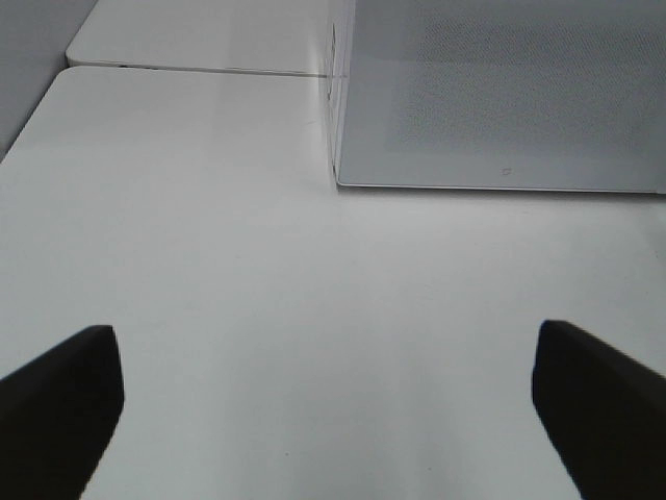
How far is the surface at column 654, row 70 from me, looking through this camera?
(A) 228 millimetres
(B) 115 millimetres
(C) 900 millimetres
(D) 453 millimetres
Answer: (D)
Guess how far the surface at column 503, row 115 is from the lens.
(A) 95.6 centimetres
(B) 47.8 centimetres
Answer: (B)
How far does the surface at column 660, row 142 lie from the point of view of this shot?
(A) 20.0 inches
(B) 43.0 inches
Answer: (A)
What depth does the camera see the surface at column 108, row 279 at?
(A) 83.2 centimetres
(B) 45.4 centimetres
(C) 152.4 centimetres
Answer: (B)
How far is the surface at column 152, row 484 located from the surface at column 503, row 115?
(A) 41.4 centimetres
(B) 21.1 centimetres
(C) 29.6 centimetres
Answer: (A)
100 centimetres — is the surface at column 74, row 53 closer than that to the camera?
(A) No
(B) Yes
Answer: (B)
